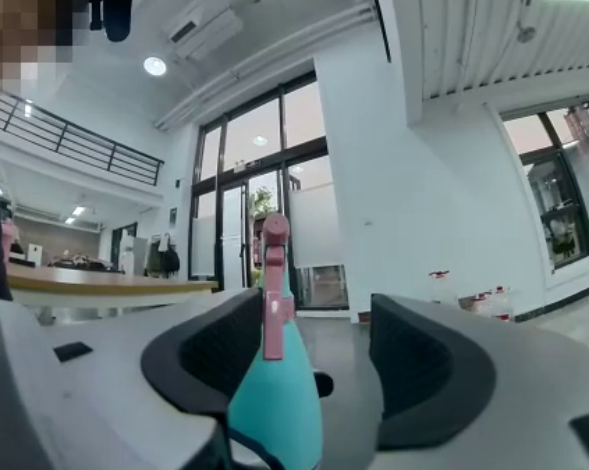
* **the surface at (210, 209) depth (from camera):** 4.34 m
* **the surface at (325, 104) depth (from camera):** 2.88 m
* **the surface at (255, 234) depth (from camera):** 3.78 m
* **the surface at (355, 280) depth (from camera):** 2.58 m
